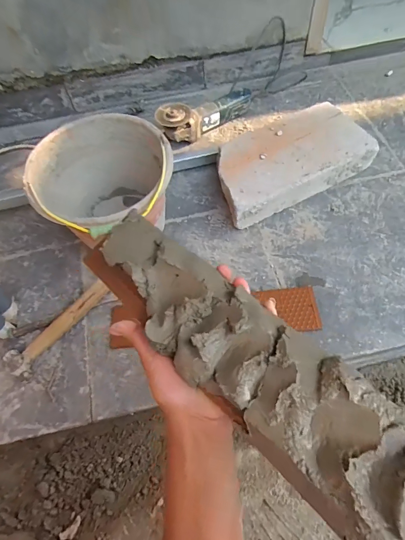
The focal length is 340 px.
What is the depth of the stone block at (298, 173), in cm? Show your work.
Opposite edges: (229, 210), (376, 140)
Physical size: about 39.1 cm
Size in the image = sqrt((376 - 229)^2 + (210 - 140)^2) = 163 px
Depth = focal length * physical size / size in the image = 340 * 39.1 / 163 = 81.6 cm
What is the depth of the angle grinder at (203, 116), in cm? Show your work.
Opposite edges: (154, 118), (251, 99)
Physical size: about 26.8 cm
Size in the image = sqrt((251 - 154)^2 + (118 - 99)^2) = 99 px
Depth = focal length * physical size / size in the image = 340 * 26.8 / 99 = 92.0 cm
